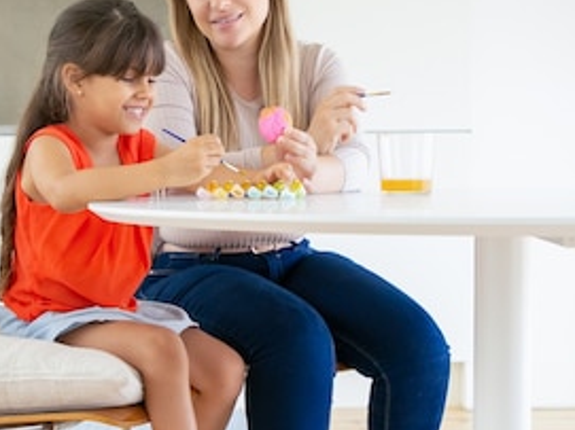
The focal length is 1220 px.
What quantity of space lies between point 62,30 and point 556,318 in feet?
7.20

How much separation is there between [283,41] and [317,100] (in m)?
0.12

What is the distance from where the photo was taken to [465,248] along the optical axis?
3.50 meters

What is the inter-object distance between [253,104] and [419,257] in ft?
5.07

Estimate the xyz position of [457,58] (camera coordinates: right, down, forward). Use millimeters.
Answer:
(474, -441, 3466)

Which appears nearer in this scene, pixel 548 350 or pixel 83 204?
pixel 83 204

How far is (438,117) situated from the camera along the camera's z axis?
11.4 feet

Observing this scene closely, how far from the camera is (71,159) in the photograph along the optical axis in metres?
1.67

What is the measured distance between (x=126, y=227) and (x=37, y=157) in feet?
0.61

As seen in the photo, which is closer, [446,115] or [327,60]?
[327,60]

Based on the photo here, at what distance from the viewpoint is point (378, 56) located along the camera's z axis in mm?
3461

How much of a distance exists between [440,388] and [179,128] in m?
0.57

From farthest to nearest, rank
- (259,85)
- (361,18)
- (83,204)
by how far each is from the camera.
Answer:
(361,18) → (259,85) → (83,204)

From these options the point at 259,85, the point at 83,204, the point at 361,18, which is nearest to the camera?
the point at 83,204

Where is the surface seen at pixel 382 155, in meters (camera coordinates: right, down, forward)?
(0.13, -0.08, 1.71)

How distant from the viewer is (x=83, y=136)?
1.84 m

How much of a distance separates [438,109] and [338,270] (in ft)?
5.37

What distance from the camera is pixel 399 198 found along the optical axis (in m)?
1.59

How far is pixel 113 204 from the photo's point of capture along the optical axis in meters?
1.51

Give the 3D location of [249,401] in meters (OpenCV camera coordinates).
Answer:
(-0.05, 0.26, 1.69)

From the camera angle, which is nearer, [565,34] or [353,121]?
[353,121]

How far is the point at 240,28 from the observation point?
6.44 feet

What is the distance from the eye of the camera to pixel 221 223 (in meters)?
1.19
